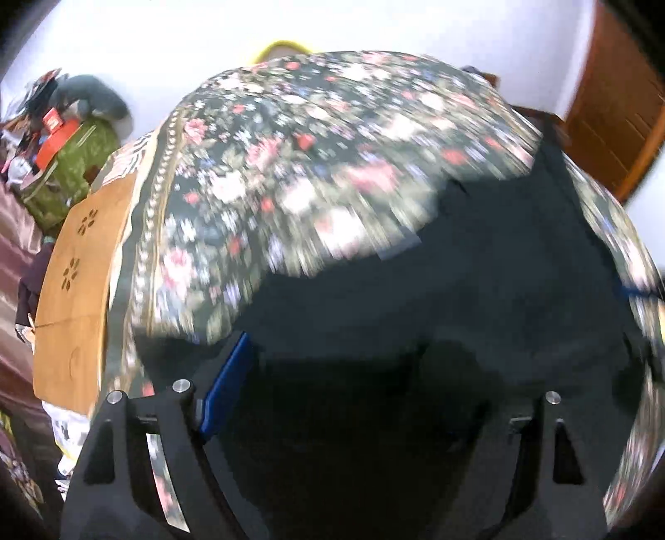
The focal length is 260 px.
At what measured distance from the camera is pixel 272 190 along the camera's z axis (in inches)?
10.62

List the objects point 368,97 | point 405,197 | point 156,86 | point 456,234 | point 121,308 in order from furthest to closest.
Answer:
1. point 156,86
2. point 368,97
3. point 121,308
4. point 405,197
5. point 456,234

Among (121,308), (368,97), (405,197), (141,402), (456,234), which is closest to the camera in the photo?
(141,402)

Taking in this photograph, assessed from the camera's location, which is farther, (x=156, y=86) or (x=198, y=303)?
(x=156, y=86)

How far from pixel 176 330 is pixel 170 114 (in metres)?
0.446

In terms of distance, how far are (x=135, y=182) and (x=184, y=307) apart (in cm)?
31.0

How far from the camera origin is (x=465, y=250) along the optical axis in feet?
0.481

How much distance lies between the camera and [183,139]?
0.363m

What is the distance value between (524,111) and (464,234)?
2.109 metres

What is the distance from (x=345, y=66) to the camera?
16.59 inches

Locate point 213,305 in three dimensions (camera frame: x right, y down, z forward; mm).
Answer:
(-131, 40, 255)

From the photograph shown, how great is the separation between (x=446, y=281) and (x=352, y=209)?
0.088 meters

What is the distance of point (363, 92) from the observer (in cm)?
41.2

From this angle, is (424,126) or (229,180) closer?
(424,126)

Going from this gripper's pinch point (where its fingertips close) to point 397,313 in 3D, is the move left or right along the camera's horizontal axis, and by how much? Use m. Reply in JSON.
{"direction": "right", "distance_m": 0.035}

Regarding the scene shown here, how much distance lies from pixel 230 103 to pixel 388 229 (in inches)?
15.51

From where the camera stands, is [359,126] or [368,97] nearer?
[359,126]

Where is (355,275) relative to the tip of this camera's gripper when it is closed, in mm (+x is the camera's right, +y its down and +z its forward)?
(14, -30, 29)

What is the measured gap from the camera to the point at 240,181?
1.123 ft

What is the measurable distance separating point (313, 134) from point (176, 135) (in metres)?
0.273

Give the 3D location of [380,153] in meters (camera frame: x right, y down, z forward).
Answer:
(0.051, -0.124, 0.254)

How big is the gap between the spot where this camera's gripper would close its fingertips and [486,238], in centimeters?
11.6

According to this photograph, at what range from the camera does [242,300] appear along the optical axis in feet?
0.744

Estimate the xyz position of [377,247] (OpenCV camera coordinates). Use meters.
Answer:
(0.028, -0.014, 0.167)

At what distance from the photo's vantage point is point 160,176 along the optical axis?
1.063 ft

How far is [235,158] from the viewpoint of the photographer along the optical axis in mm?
357

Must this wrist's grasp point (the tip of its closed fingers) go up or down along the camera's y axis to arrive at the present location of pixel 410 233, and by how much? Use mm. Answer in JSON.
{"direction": "up", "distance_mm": 58}
